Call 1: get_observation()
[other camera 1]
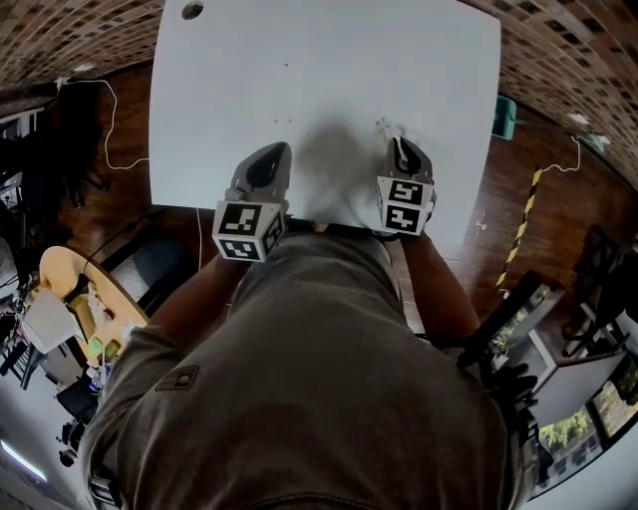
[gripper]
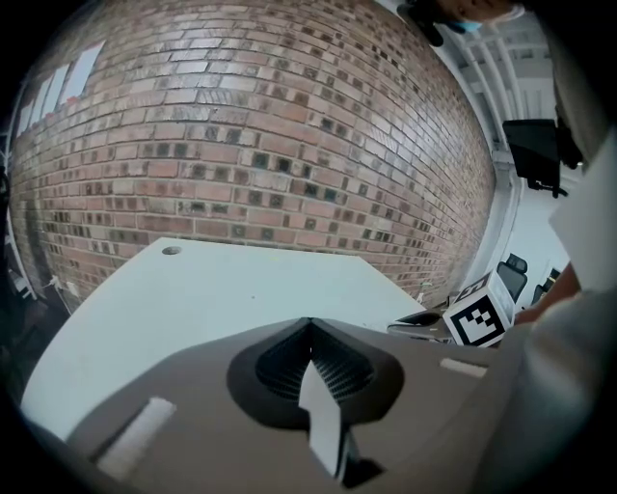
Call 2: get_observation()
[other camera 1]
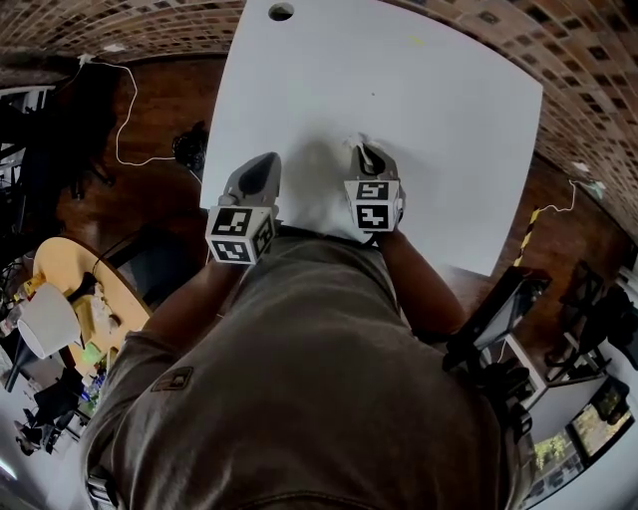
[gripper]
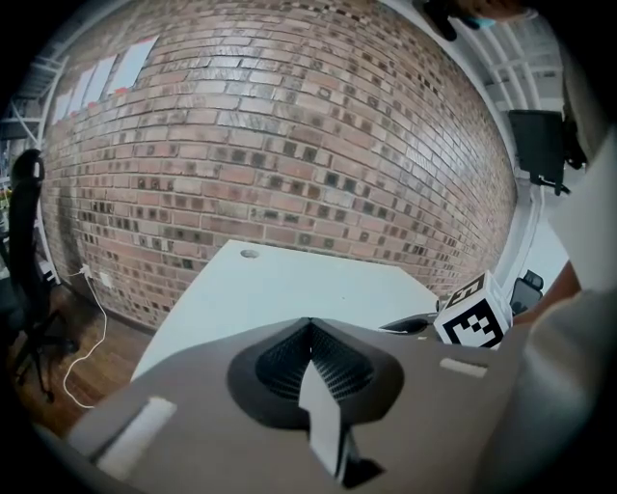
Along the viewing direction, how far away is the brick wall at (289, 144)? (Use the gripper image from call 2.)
~42.3 cm

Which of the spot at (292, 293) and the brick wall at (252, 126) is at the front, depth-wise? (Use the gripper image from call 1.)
the spot at (292, 293)

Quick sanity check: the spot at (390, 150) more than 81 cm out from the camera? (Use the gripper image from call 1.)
nope

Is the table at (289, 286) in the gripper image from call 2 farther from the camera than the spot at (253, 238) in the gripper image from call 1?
nope

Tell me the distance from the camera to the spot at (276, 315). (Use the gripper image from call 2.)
~24.0 cm

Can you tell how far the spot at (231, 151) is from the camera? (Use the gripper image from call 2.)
~39.5 cm

